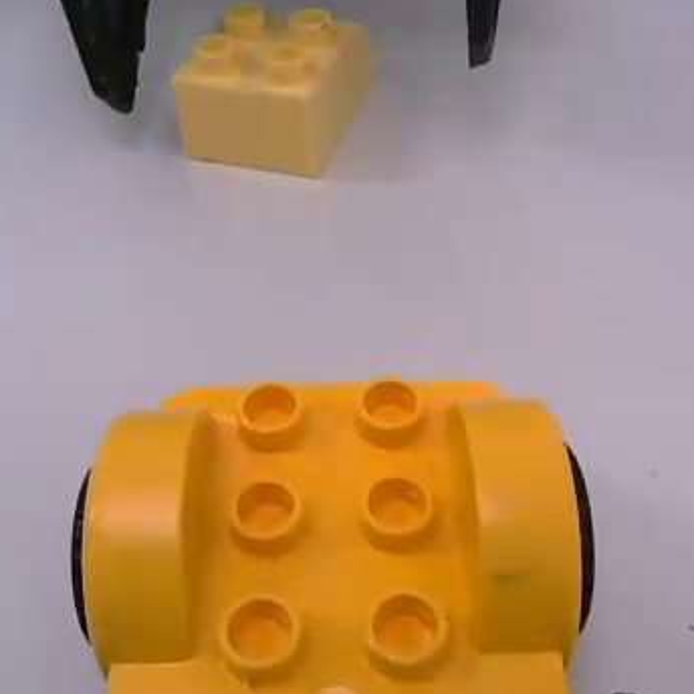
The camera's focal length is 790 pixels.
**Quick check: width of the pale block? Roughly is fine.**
It's about 45 millimeters across.

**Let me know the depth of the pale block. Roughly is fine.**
Maybe 172 millimeters.

